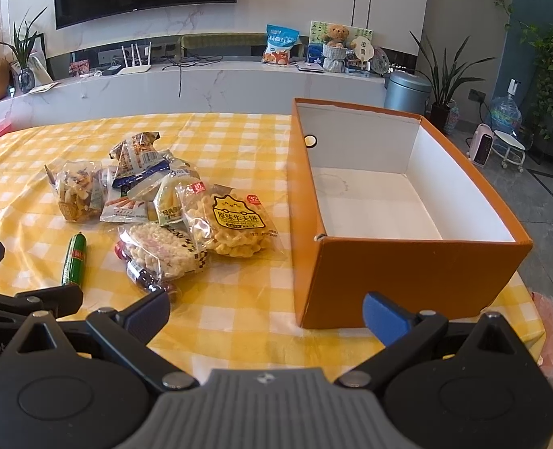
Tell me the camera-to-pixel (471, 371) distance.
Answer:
5.3 centimetres.
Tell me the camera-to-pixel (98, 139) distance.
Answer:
54.3 centimetres.
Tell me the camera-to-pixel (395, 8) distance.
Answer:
140.1 centimetres.
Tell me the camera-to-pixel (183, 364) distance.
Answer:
22.7 centimetres.
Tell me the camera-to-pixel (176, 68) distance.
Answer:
145.8 centimetres.
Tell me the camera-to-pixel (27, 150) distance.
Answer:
50.8 centimetres.
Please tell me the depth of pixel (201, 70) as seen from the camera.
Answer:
144.5 centimetres.
